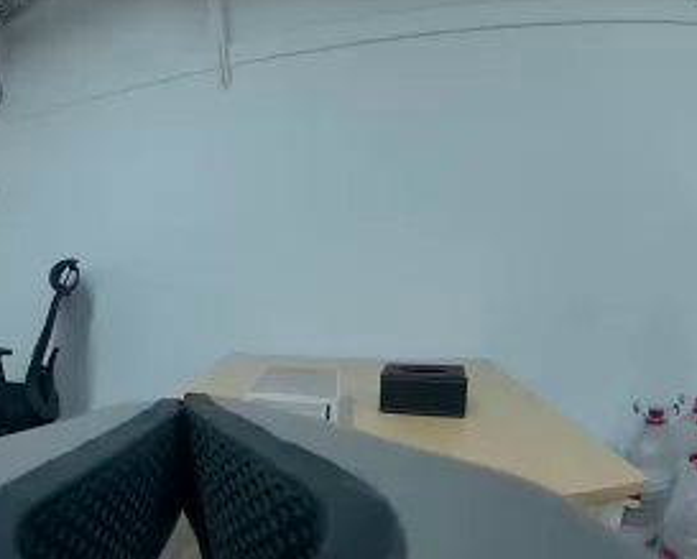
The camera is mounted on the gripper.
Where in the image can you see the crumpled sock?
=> not in view
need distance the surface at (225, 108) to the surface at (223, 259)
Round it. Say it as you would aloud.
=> seventy-two centimetres
